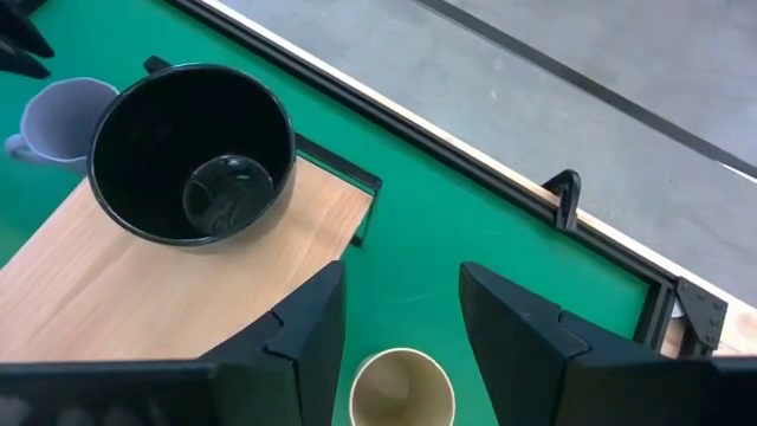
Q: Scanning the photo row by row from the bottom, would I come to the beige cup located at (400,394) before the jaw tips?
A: Yes.
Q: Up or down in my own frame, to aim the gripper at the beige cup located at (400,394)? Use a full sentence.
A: To aim directly at the beige cup located at (400,394), the end effector must shift, in its own frame, down.
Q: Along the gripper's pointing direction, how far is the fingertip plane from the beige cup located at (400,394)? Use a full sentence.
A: The fingertips would draw even with the beige cup located at (400,394) after a forward move of 0.19m.
